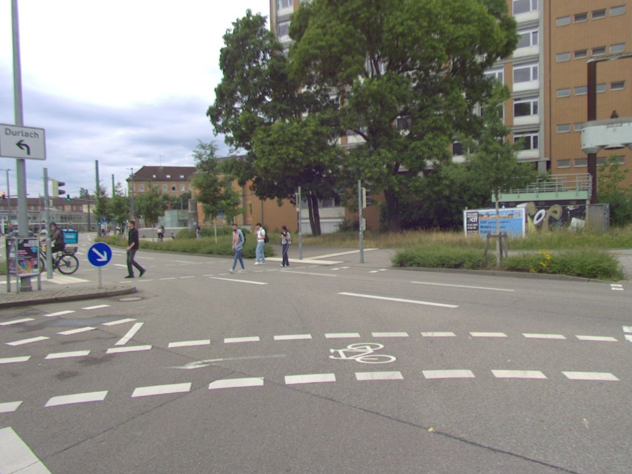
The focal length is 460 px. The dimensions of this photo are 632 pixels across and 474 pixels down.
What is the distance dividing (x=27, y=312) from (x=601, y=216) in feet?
79.3

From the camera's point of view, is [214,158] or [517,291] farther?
[214,158]

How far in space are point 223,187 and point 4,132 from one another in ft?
58.9

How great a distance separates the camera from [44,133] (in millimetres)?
11673

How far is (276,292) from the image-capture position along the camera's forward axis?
11984 mm

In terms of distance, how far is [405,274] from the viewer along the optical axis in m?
16.3

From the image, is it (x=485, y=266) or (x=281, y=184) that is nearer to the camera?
(x=485, y=266)

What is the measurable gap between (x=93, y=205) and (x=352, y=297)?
55.3 metres

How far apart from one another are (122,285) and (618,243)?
20.6 meters

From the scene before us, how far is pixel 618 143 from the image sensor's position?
26627 millimetres

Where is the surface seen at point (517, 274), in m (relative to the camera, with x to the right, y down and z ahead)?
(6.38, 1.16, 14.37)

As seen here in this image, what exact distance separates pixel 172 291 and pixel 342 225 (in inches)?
1310

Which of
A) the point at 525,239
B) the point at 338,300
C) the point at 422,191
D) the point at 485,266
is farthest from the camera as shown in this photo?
the point at 422,191

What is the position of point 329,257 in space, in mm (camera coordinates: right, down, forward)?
(751, 1040, 25049)

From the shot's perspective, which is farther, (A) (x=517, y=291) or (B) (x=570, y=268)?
(B) (x=570, y=268)

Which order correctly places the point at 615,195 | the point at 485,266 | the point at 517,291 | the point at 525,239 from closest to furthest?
1. the point at 517,291
2. the point at 485,266
3. the point at 525,239
4. the point at 615,195

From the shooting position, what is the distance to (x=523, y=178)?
15.0 meters

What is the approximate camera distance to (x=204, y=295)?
38.3 feet

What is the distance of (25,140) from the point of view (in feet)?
37.3

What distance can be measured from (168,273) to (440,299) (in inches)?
461

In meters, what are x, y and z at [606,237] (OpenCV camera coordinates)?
(13.52, 0.00, 20.84)

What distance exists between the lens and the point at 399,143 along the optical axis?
2851 cm

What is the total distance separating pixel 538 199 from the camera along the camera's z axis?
940 inches
